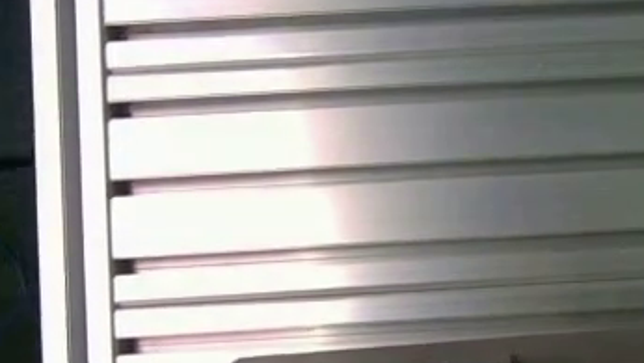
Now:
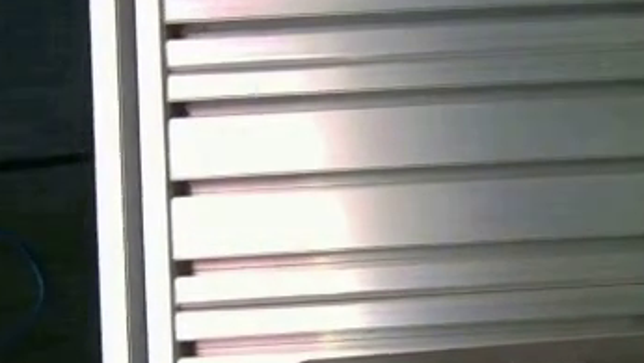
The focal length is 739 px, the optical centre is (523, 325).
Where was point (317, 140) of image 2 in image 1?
[261, 140]
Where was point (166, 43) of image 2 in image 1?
[106, 45]
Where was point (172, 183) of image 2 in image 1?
[112, 183]
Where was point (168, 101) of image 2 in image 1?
[108, 102]
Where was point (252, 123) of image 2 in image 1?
[191, 124]
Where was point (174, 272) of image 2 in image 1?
[113, 271]
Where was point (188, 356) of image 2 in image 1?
[128, 353]
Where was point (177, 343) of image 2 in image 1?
[116, 341]
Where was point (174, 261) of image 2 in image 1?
[113, 260]
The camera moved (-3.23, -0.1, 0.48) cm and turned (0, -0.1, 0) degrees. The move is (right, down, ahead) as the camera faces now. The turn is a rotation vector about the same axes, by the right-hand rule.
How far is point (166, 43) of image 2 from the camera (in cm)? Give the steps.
Match in image 1: (106, 45)
Lens distortion: too large to triangulate
Depth by eye ≈ 36.6 cm
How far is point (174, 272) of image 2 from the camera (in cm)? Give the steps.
Match in image 1: (113, 271)
Lens distortion: small
Without the rotation = (113, 271) rotated by (0, 0.1, 0) degrees = (115, 271)
Disparity in x = 115 − 174 = -59 px
Pixels from centre = 115 − 523 = -408 px
Depth = (focal length × move right − pixels from centre × move ahead) / disparity = (739 × (-3.23) − (-408) × 0.48) / (-59) = (-2386.97 − (-195.84)) / (-59) = -2191.13 / (-59) = 37.1 cm
